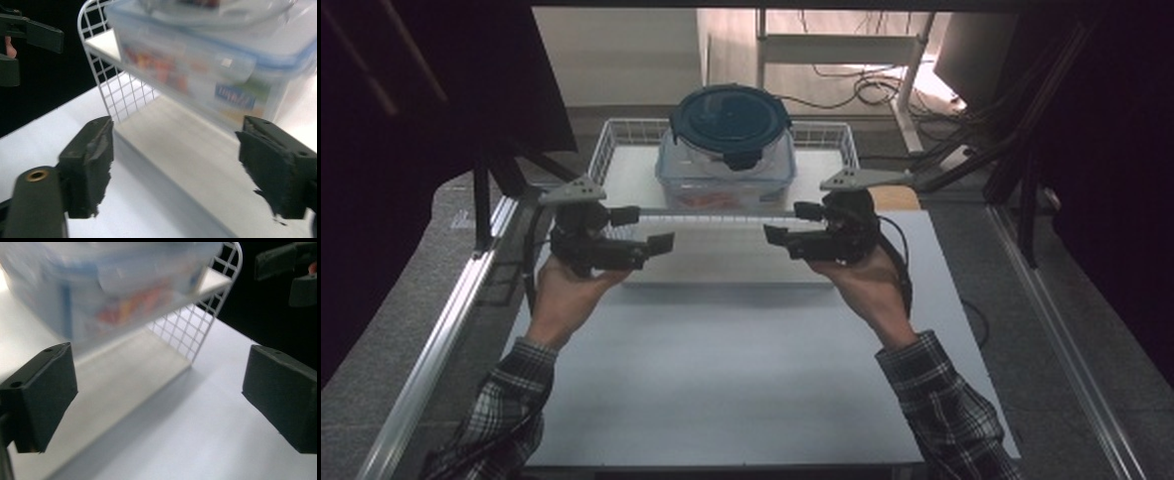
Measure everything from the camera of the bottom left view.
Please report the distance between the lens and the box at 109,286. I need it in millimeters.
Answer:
147 mm
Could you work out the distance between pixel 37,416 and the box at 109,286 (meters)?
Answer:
0.103 m
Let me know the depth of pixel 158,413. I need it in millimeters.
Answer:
374 mm
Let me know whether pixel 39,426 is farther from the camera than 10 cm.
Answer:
nope
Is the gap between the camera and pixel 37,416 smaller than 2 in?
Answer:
nope
